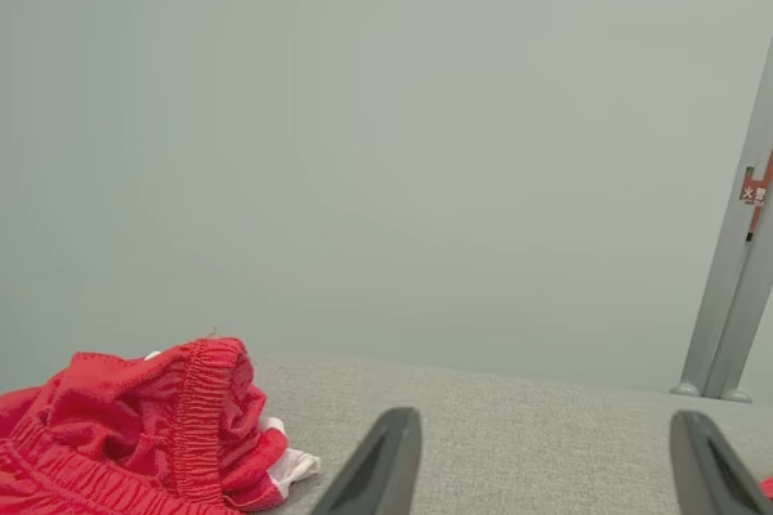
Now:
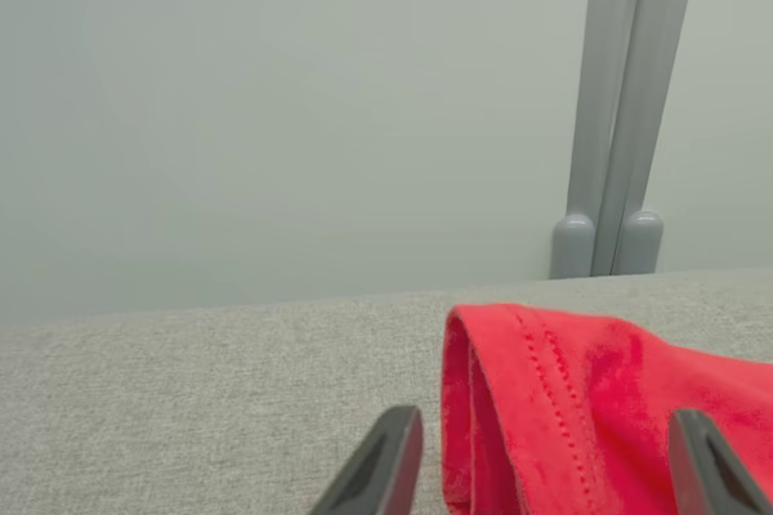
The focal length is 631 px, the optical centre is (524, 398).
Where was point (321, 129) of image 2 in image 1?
[525, 304]
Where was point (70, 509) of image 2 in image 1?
[443, 432]
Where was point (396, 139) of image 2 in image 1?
[571, 318]
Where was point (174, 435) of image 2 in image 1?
[486, 416]
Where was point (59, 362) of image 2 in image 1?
[416, 380]
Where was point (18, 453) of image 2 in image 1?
[411, 408]
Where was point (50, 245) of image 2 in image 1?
[327, 347]
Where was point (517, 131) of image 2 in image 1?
[653, 325]
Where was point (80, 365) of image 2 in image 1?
[428, 382]
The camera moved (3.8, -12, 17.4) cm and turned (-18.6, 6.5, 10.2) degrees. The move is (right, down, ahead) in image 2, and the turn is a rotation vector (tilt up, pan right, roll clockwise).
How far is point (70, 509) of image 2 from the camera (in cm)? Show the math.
Match in image 1: (443, 432)
Lens distortion: too large to triangulate
Depth by eye ≈ 18.3 cm
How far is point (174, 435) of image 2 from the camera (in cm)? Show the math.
Match in image 1: (486, 416)
Lens distortion: small
With the camera's turn undone = (486, 416) rotated by (18.6, -6.5, -10.2) degrees = (395, 219)
Parallax in x = 395 - 174 = 221 px
Pixels from centre = 395 - 524 = -129 px
Depth = (focal length · move right - pixels from centre · move ahead) / parallax = (631 · 3.8 - (-129) · 17.4) / 221 = (2397.8 - (-2244.6)) / 221 = 4642.4 / 221 = 21.0 cm
